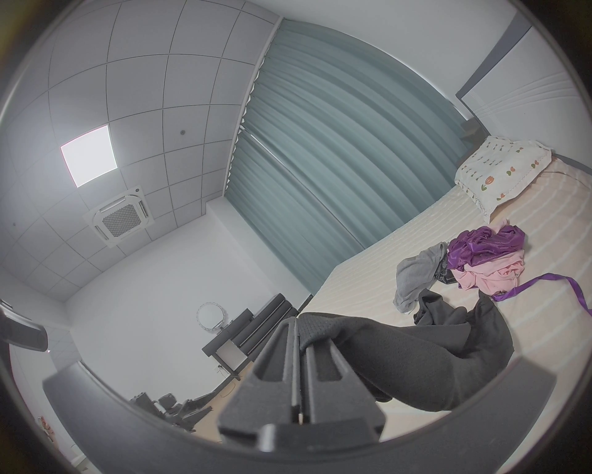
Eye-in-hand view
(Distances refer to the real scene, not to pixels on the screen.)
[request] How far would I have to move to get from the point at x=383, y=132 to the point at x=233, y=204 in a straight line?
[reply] 3.01 m
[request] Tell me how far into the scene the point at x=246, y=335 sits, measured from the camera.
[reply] 2.27 m
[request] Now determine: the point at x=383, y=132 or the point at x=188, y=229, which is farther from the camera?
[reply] the point at x=188, y=229
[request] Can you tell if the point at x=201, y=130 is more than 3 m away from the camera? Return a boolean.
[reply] false
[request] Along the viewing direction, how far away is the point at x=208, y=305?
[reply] 2.50 m
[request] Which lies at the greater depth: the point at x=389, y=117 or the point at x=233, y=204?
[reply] the point at x=233, y=204
